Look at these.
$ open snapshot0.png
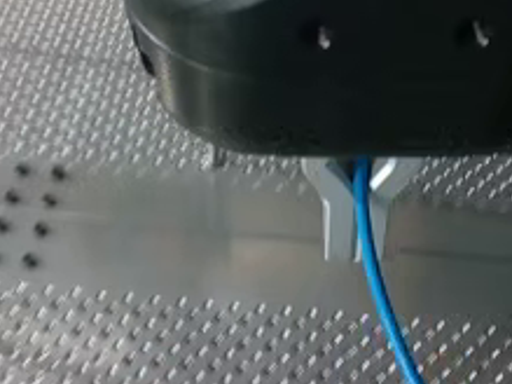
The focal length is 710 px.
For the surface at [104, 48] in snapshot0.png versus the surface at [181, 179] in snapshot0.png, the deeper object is the surface at [104, 48] in snapshot0.png.
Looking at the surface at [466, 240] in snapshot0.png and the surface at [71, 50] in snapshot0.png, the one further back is the surface at [71, 50] in snapshot0.png.
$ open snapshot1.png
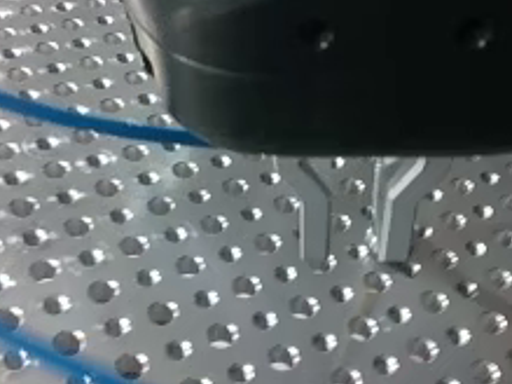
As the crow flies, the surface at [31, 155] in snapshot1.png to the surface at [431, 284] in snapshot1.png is 15.0cm.
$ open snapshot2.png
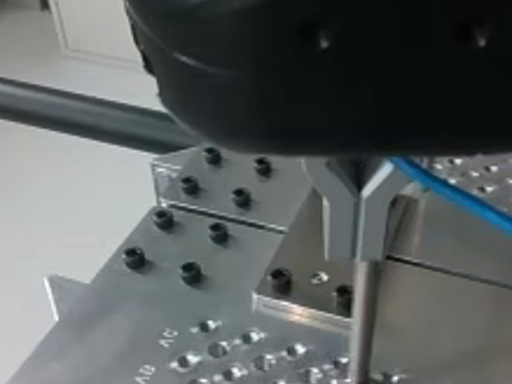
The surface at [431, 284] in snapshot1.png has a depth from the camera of 24.1cm.
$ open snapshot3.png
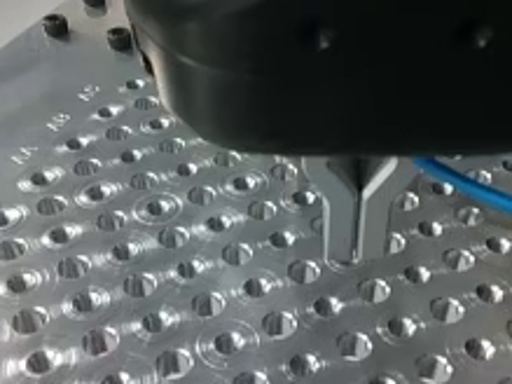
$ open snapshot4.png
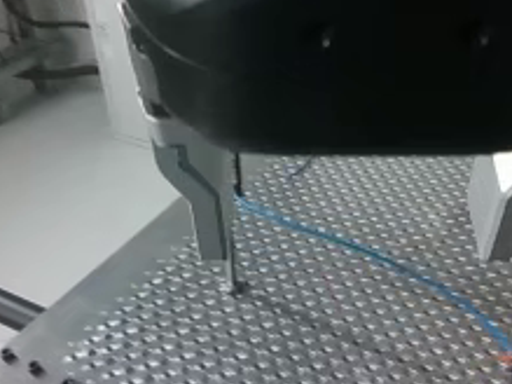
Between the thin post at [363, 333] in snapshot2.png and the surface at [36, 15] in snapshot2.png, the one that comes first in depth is the thin post at [363, 333] in snapshot2.png.
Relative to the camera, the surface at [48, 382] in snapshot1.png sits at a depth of 20.3cm.
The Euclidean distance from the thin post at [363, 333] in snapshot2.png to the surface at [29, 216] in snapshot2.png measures 131.8cm.
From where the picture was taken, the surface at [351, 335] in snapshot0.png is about 53.4cm away.
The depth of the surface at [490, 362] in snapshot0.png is 52.6cm.
